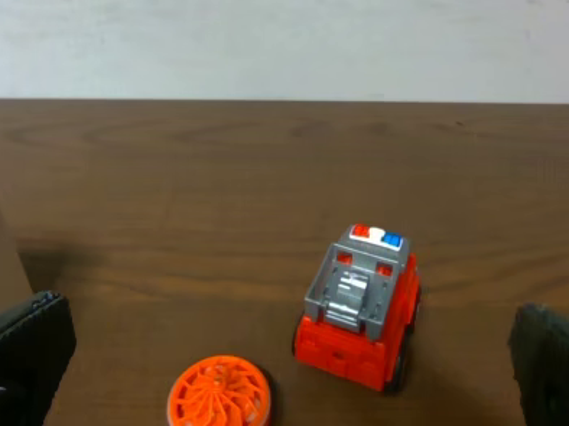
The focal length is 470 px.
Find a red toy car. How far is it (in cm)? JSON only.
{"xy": [354, 329], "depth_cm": 22.9}
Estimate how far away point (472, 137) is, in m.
0.525
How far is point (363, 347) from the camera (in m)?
0.235
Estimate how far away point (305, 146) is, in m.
0.508
